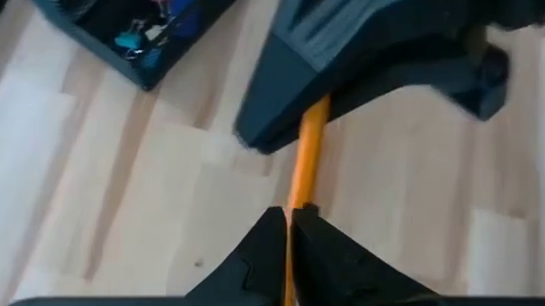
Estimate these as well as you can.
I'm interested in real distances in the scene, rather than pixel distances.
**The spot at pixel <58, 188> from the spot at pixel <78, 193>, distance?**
approx. 1.3 cm

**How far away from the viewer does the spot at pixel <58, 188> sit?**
approx. 23.0 cm

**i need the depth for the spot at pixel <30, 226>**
approx. 22.2 cm

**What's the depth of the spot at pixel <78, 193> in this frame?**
approx. 23.0 cm

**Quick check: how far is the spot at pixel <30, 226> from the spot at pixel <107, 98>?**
approx. 9.6 cm

